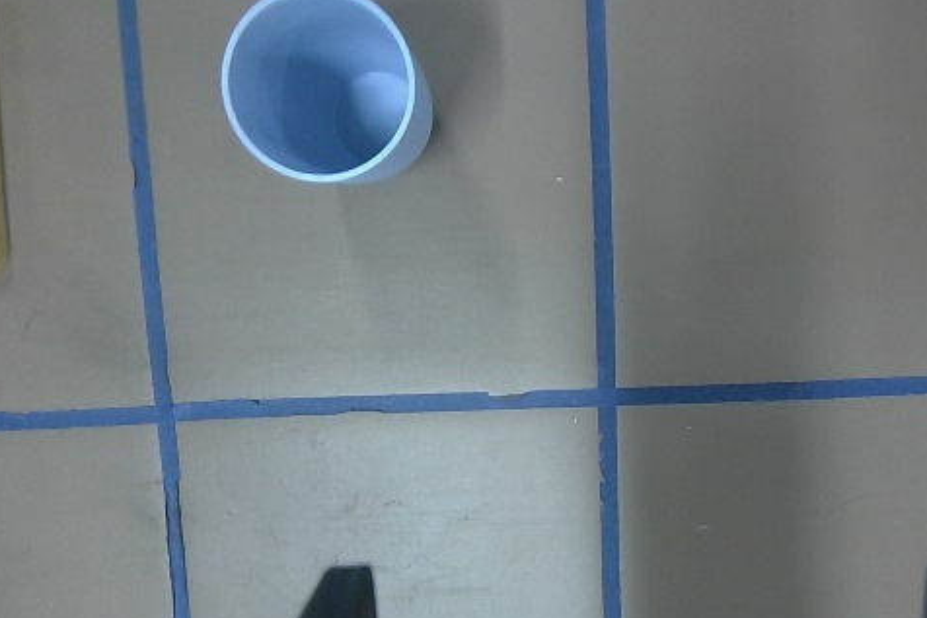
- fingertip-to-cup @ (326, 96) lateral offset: 15.2cm to the left.
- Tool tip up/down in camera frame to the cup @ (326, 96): Up.
